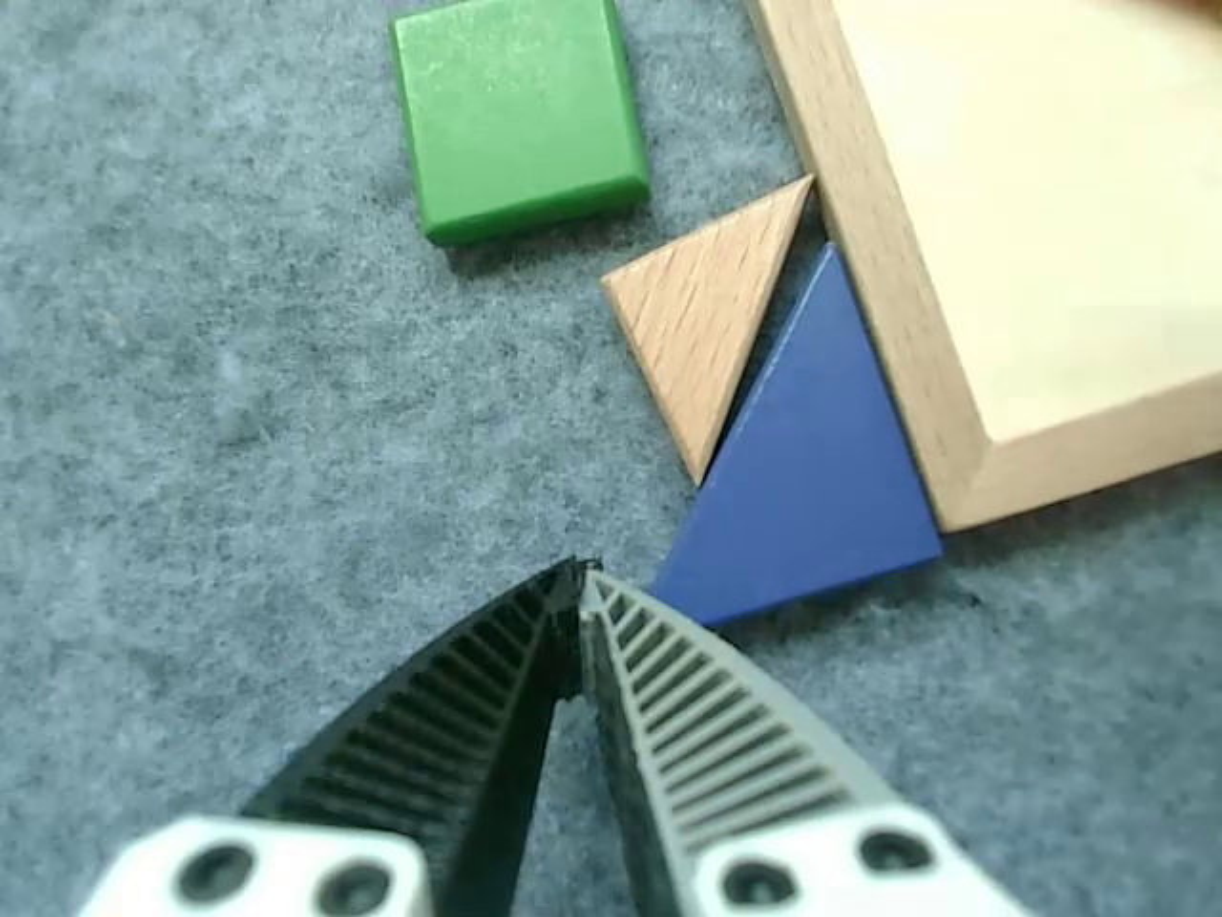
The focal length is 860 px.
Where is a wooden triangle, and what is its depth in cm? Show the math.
Position in the image: (711, 316)
Edges: (608, 274), (758, 330)
Span in the image = sqrt((758 - 608)^2 + (330 - 274)^2) = 160 px
Actual span: about 2.3 cm
Distance from the camera = focal length * actual span / span in the image = 860 * 2.3 / 160 = 12.4 cm
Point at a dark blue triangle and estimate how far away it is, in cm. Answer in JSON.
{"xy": [812, 480], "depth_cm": 12.0}
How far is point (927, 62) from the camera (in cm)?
12.7
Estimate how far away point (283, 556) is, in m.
0.138
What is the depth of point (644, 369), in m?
0.126
